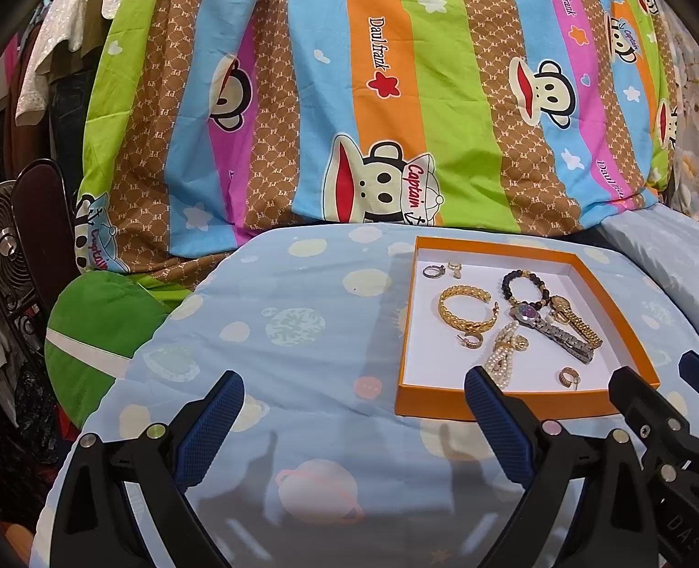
Camera-to-point (191, 341) range? Round it.
23 cm.
What's the z-distance of point (547, 129) from the camera? Round it.
44 cm.
Checking: how far is point (248, 207) from my camera right now? Round it.
52 cm.
Compare the depth of point (412, 343) and point (366, 434); which is closer to the camera?
Point (366, 434).
What is the distance between the camera and point (201, 133)? Round it.
44 cm.
From the camera, how far is point (345, 337)? Round it.
22 cm.
